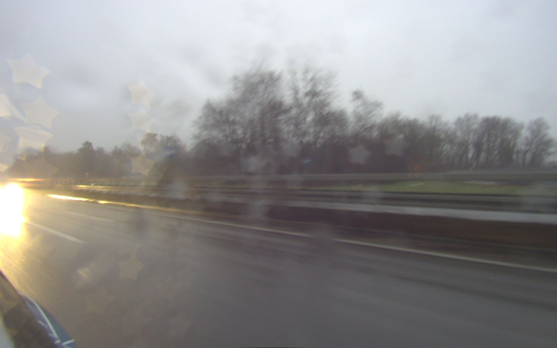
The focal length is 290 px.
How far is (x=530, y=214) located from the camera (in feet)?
19.7

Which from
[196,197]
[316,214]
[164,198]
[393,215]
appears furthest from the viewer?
[164,198]

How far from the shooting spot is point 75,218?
10.8 meters

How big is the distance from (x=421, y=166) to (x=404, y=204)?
1050 millimetres

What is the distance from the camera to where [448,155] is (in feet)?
22.9

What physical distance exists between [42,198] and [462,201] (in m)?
27.0

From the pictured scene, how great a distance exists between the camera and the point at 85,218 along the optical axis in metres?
10.5

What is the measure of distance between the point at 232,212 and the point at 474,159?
23.4ft

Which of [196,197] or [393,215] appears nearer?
[393,215]

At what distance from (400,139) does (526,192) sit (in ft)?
9.08

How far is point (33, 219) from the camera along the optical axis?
34.6 ft

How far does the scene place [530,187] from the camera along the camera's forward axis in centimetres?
604

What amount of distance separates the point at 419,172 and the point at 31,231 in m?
10.6

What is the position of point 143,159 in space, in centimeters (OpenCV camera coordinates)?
(-649, -63, 1437)

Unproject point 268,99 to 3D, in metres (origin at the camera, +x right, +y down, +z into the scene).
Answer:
(-0.04, -0.56, 2.25)

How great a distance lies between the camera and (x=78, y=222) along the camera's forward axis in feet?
31.6

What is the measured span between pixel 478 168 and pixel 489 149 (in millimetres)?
457

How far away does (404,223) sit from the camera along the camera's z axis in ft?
23.7

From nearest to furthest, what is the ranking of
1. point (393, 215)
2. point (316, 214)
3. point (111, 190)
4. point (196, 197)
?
1. point (393, 215)
2. point (316, 214)
3. point (196, 197)
4. point (111, 190)

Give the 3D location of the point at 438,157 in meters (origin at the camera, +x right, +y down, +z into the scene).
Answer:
(4.01, -0.37, 7.08)

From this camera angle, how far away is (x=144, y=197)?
57.3 feet

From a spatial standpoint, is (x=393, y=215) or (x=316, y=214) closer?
(x=393, y=215)
